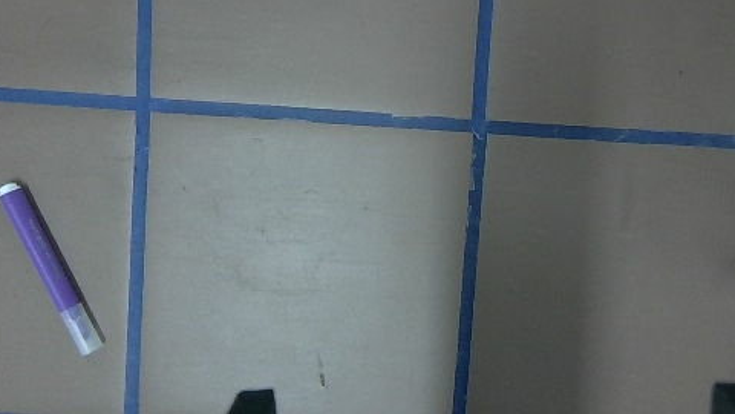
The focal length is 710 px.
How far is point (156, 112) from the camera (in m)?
0.505
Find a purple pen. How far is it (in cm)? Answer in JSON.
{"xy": [13, 197], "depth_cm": 50.1}
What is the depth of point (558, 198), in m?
0.517
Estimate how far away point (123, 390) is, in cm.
52.2
